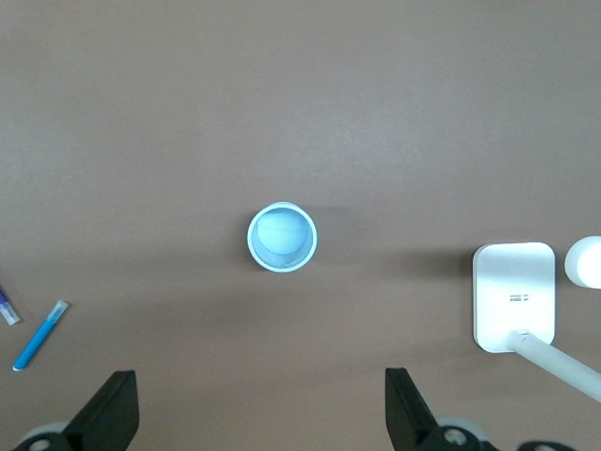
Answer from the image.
Prompt: What's the depth of the blue cup at pixel x=282, y=237 in this frame?
Response: 25.1 in

Prompt: Estimate the real-world distance between the blue cup at pixel x=282, y=237 and the spot at x=178, y=449.
Response: 15.3 in

Prompt: How far back from the lens is the spot at x=185, y=34?
Response: 24.0 in

